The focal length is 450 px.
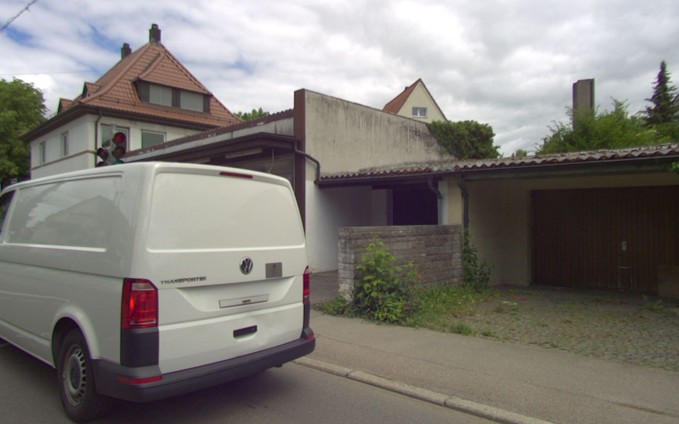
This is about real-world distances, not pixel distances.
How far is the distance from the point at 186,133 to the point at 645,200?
2193cm

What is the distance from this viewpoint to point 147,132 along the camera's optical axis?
2354cm

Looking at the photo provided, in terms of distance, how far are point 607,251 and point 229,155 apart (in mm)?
8646

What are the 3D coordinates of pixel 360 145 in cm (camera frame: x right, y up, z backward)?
(57, 181, -1252)

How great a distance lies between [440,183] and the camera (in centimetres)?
884

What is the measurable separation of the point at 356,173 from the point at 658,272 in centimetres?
697

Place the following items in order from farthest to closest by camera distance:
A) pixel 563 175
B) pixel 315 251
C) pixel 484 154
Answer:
pixel 484 154 > pixel 563 175 > pixel 315 251

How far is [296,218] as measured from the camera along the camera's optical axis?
278 centimetres

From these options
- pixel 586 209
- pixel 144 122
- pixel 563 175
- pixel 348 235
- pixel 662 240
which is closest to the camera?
pixel 348 235

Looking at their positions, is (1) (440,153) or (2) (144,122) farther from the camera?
(2) (144,122)

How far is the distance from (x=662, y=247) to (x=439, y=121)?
27946 millimetres

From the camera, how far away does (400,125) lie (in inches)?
550

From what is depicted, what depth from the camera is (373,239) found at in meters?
3.51

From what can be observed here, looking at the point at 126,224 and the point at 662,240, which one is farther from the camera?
the point at 662,240

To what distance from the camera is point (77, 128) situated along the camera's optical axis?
2232 cm

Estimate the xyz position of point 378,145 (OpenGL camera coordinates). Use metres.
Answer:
(1.13, 1.90, -13.10)

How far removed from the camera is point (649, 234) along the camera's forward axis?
8836 mm

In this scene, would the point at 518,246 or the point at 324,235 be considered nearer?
the point at 324,235

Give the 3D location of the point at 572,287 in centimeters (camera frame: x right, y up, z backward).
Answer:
(491, -155, -970)

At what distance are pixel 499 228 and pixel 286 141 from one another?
5.67 metres

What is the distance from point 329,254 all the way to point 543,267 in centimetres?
854

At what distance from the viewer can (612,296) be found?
30.2 feet

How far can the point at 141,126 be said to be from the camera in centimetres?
2299
